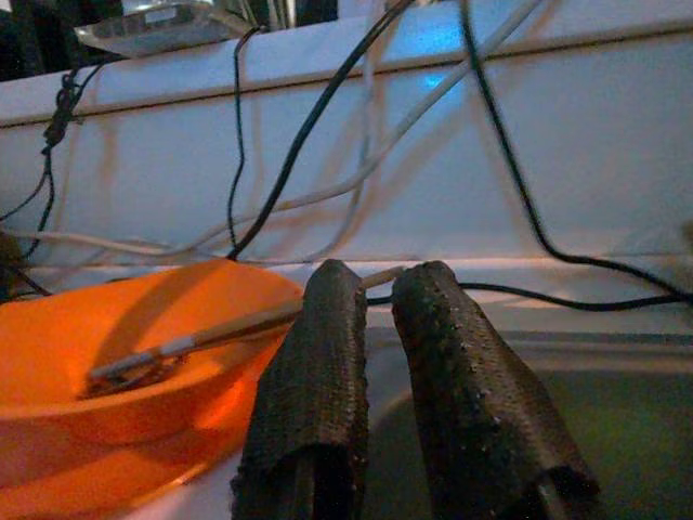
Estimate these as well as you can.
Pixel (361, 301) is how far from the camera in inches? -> approx. 3.5 inches
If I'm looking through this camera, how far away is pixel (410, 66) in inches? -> approx. 13.0 inches
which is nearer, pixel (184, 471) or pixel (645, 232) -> pixel (184, 471)
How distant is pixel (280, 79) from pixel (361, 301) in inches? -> approx. 12.1 inches
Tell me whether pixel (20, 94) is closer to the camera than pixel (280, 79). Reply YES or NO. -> NO
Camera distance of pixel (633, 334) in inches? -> approx. 11.5 inches
